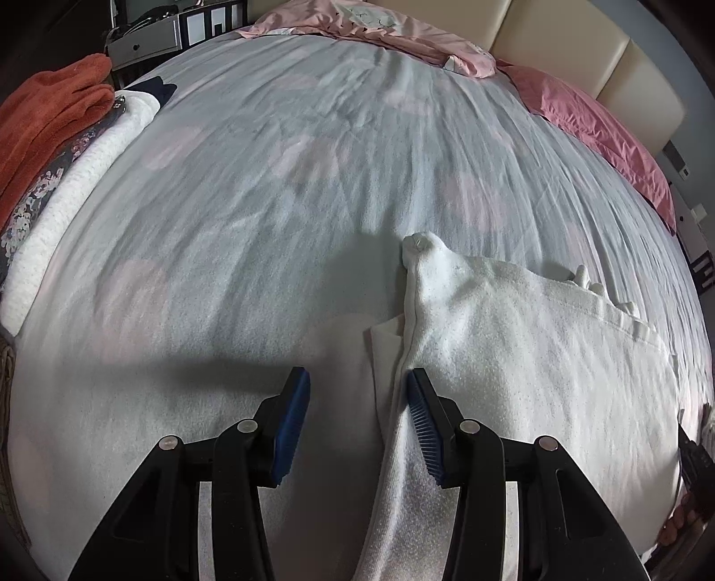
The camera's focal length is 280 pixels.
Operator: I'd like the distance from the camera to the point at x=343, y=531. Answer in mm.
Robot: Approximately 98 mm.
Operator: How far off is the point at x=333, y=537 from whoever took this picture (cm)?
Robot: Approximately 9.6 cm.
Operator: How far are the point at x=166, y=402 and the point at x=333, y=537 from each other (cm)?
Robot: Approximately 10.8 cm.
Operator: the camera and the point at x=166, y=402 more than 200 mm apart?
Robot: No.
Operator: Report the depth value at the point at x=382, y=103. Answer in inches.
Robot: Approximately 10.5 in.
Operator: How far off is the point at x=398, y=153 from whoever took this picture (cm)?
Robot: Approximately 22.2 cm.
